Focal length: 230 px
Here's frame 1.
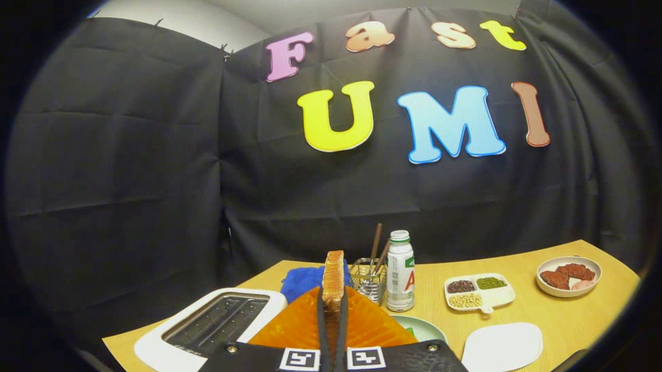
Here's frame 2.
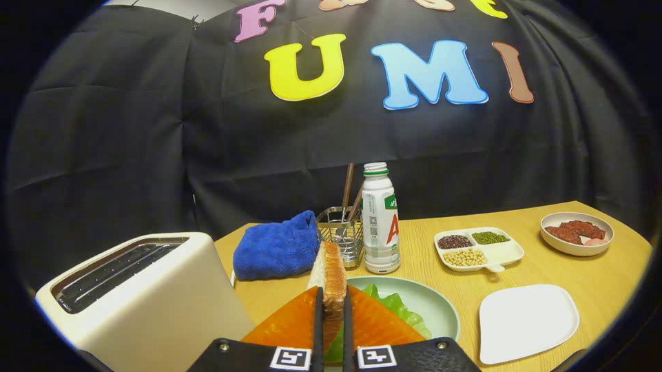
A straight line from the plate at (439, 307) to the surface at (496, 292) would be 10.0cm long.
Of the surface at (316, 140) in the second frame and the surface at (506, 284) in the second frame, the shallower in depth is the surface at (506, 284) in the second frame.
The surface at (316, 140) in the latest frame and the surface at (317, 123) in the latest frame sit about 6.8cm from each other.
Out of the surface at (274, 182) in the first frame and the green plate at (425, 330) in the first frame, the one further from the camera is the surface at (274, 182) in the first frame.
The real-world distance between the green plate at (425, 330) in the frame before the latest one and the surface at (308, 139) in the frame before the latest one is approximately 82.1cm.
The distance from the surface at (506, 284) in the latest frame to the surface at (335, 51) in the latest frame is 89.0cm.
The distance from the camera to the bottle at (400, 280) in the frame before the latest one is 39.7cm.
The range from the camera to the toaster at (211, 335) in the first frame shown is 15.7cm.
